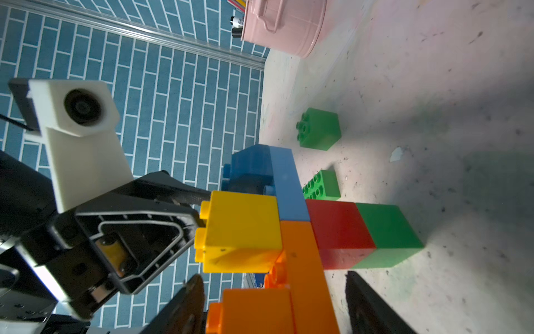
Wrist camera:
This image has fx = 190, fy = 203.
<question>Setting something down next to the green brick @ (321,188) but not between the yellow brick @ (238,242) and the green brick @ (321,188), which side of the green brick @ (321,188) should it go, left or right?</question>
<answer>right</answer>
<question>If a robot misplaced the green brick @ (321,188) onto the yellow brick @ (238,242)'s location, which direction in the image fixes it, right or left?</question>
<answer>right</answer>
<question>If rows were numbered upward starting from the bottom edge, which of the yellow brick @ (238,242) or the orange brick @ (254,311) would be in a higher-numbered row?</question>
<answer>the yellow brick</answer>
